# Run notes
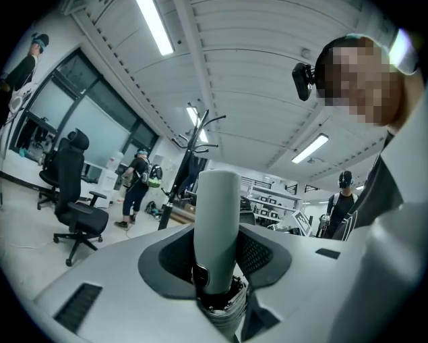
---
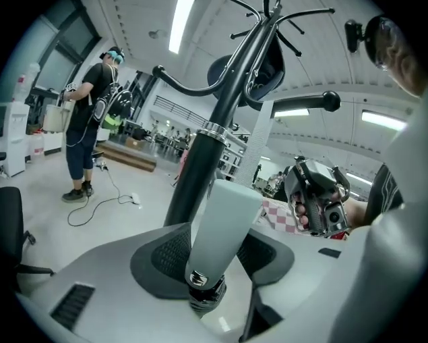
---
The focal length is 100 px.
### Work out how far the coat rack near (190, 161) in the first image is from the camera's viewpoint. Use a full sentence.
The depth at the coat rack near (190, 161) in the first image is 2.1 ft.

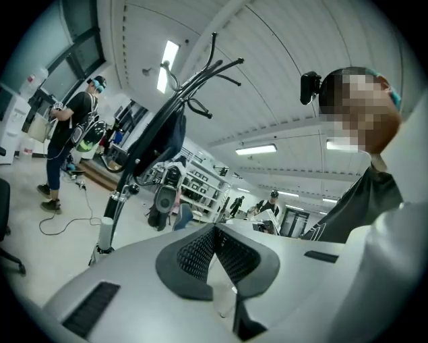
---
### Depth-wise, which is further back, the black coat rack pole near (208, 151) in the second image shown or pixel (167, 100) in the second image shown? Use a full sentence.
Depth comparison of the black coat rack pole near (208, 151) in the second image shown and pixel (167, 100) in the second image shown: the farther is pixel (167, 100) in the second image shown.

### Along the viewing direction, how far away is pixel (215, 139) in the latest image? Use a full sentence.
The depth at pixel (215, 139) in the latest image is 11.4 ft.

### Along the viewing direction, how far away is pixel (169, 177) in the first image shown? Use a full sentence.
The picture puts pixel (169, 177) in the first image shown at a depth of 11.6 ft.

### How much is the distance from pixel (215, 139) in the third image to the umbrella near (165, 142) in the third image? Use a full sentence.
Going straight from pixel (215, 139) in the third image to the umbrella near (165, 142) in the third image covers 11.0 ft.

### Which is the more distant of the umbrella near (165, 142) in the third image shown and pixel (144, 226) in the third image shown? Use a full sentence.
From the camera's viewpoint, the farther of the umbrella near (165, 142) in the third image shown and pixel (144, 226) in the third image shown is pixel (144, 226) in the third image shown.

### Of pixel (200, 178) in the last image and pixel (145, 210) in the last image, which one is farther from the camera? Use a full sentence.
Looking at pixel (145, 210) in the last image and pixel (200, 178) in the last image, the one further back is pixel (200, 178) in the last image.

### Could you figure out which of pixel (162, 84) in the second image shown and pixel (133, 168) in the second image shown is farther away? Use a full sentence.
Of pixel (162, 84) in the second image shown and pixel (133, 168) in the second image shown, the one sitting further away is pixel (162, 84) in the second image shown.

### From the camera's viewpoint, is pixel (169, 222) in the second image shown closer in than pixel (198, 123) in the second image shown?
Yes

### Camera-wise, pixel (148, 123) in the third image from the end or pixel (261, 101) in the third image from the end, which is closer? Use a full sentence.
For pixel (148, 123) in the third image from the end versus pixel (261, 101) in the third image from the end, closer to the camera is pixel (261, 101) in the third image from the end.

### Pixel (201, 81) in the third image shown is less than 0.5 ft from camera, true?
No

